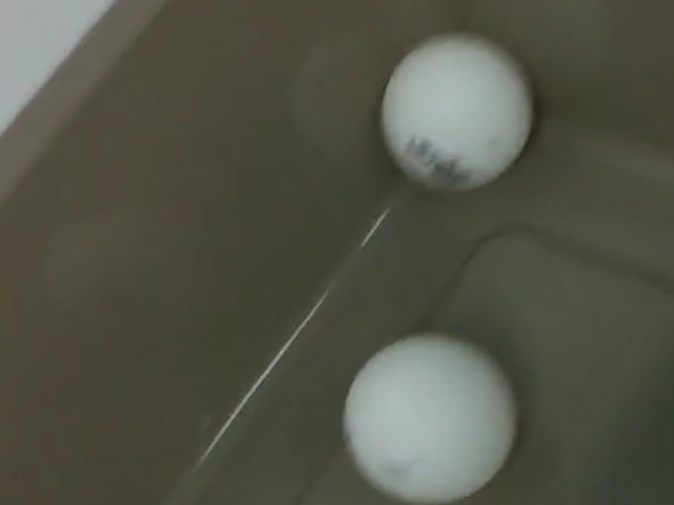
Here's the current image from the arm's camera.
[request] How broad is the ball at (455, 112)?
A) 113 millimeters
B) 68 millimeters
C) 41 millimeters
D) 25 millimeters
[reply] C
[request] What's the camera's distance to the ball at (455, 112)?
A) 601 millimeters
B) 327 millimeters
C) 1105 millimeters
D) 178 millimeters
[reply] B
